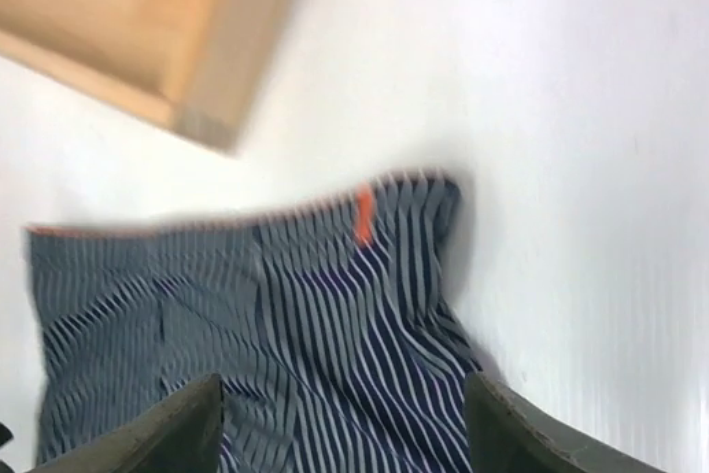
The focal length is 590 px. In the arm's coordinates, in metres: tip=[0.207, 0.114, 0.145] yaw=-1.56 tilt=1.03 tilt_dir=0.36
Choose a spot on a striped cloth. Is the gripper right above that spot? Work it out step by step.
Striped cloth: pixel (291, 303)
Where the gripper would land: (496, 364)
Gap right in the picture ~ -0.110 m
Gap up in the picture ~ 0.031 m
Picture right, in the arm's axes = (cos(yaw), sin(yaw)) = (cos(-1.56), sin(-1.56)) = (0.011, -1.000)
Picture up, in the arm's axes = (-sin(yaw), cos(yaw)) = (1.000, 0.011)
Move = gap right * picture right + gap up * picture up = -0.110 * (0.011, -1.000) + 0.031 * (1.000, 0.011) = (0.030, 0.110) m
Goal = tip + move = (0.207, 0.114) + (0.030, 0.110) = (0.237, 0.224) m
Length of the move = sqrt(0.030**2 + 0.110**2) = 0.114 m
Lined up (within 0.02 m)? 0.114 >= 0.02, so no
